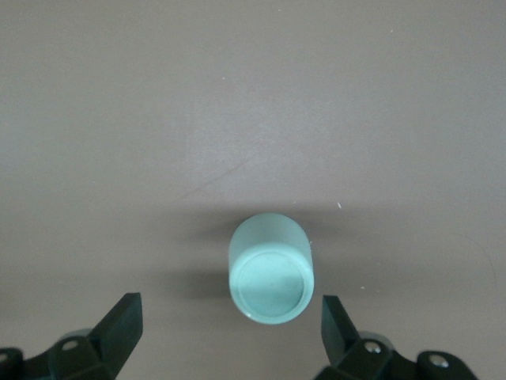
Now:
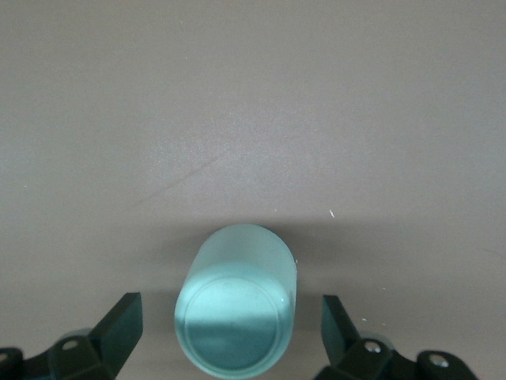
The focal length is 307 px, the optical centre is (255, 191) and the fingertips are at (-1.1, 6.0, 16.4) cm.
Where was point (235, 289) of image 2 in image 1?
[274, 261]
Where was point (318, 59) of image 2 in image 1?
[330, 80]
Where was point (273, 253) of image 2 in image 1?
[297, 236]
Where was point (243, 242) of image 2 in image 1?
[273, 228]
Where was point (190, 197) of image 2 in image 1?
[226, 191]
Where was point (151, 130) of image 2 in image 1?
[195, 137]
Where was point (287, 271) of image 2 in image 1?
[307, 250]
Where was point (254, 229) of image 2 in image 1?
[280, 217]
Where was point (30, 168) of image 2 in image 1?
[95, 167]
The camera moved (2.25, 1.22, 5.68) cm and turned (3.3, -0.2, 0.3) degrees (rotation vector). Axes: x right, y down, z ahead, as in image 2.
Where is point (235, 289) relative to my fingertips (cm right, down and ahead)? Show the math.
In image 1: (274, 261)
Lens distortion: small
Without the rotation = (274, 261) rotated by (-3.3, 0.2, -0.3) degrees = (276, 280)
Shift in x = 276 - 235 = 41 px
Pixels from centre = 276 - 255 = 21 px
Depth = (focal length × move right - pixels from centre × move ahead) / shift = (307 × 2.25 - 21 × 5.68) / 41 = (690.75 - 119.28) / 41 = 571.47 / 41 = 13.9 cm
Right of the camera = (x - centre x) × depth / focal length = (235 - 255) × 13.9 / 307 = -0.9 cm
Down from the camera = (y - centre y) × depth / focal length = (289 - 191) × 13.9 / 307 = 4.4 cm
From the fingertips = (right, down, depth) - fingertips = (-0.9, 4.4, 13.9) - (-1.1, 6.0, 16.4) = (0.2, -1.6, -2.5) cm
Between the fingers? maybe
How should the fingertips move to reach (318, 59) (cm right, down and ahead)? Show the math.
In image 1: (330, 80)
Lens distortion: small
Without the rotation = (330, 80) rotated by (-3.3, 0.2, -0.3) degrees = (329, 99)
Shift in y = 99 - 59 = 40 px
Pixels from centre = 99 - 191 = -92 px
Depth = (focal length × move down - pixels from centre × move ahead) / shift = (307 × 1.22 - (-92) × 5.68) / 40 = (374.54 - (-522.56)) / 40 = 897.1 / 40 = 22.4 cm
Right of the camera = (x - centre x) × depth / focal length = (318 - 255) × 22.4 / 307 = 4.6 cm
Down from the camera = (y - centre y) × depth / focal length = (59 - 191) × 22.4 / 307 = -9.6 cm
From the fingertips = (right, down, depth) - fingertips = (4.6, -9.6, 22.4) - (-1.1, 6.0, 16.4) = (5.7, -15.6, 6.0) cm
Between the fingers? no
